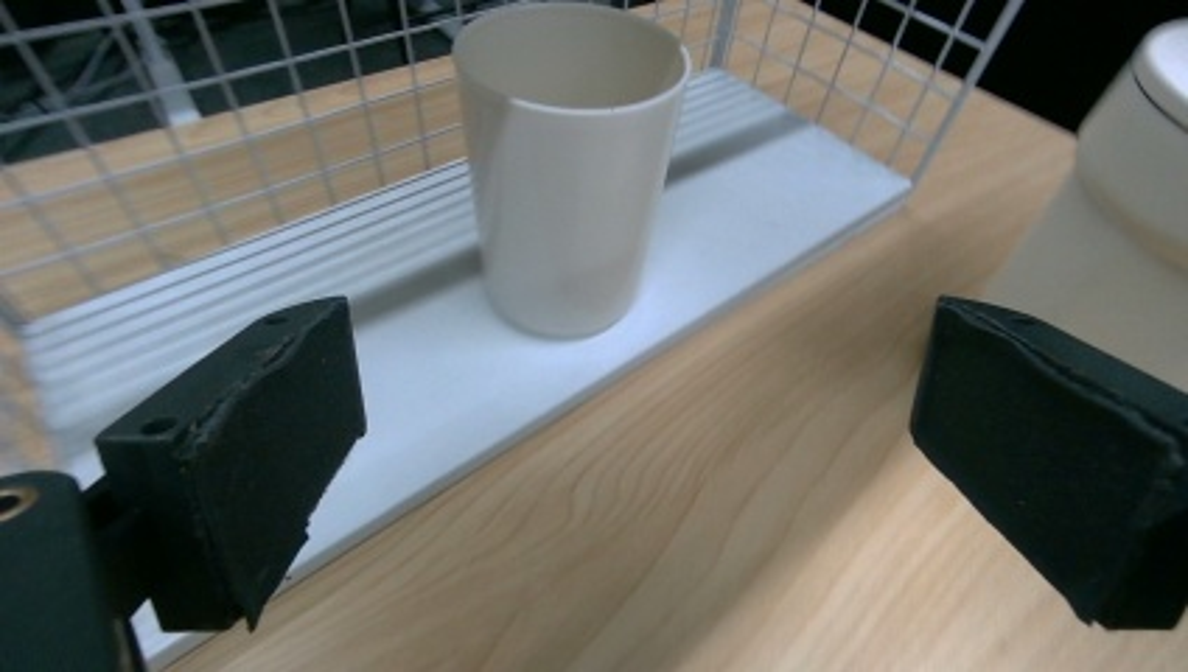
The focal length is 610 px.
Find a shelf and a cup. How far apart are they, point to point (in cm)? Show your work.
Shelf: at (421, 379), depth ≈ 22.9 cm
Cup: at (567, 169), depth ≈ 17.9 cm
Gap across the image ≈ 8.7 cm
Depth gap = 22.9 − 17.9 = 5.0 cm
Distance = √(gap across the image² + depth gap²) = √(8.7² + 5.0²) = 10.0 cm
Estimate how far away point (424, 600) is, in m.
0.195
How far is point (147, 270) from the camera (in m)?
0.267
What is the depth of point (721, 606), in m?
0.201
